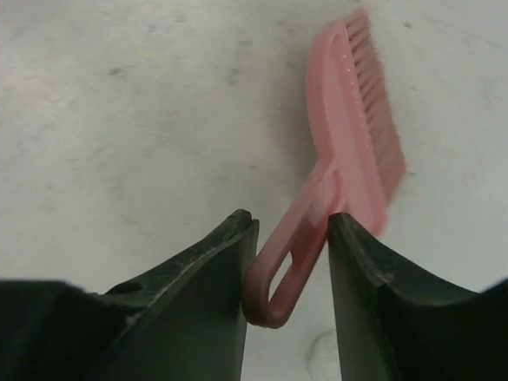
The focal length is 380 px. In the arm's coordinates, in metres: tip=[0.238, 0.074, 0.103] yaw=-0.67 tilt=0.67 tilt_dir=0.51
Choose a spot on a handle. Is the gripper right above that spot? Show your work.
Handle: at (297, 238)
Spot straight below the gripper: (290, 218)
Error right in the image ≈ -0.003 m
Error up in the image ≈ 0.001 m
Image right, in the arm's axes = (cos(yaw), sin(yaw)) = (cos(-0.67), sin(-0.67)) = (0.784, -0.621)
Image up, in the arm's axes = (-sin(yaw), cos(yaw)) = (0.621, 0.784)
Move = error right × image right + error up × image up = -0.003 × (0.784, -0.621) + 0.001 × (0.621, 0.784) = (-0.002, 0.003) m
Goal = tip + move = (0.238, 0.074) + (-0.002, 0.003) = (0.236, 0.077) m
Distance to move = √((-0.002)² + 0.003²) = 0.004 m
Lined up (within 0.02 m)? 0.004 < 0.02, so yes
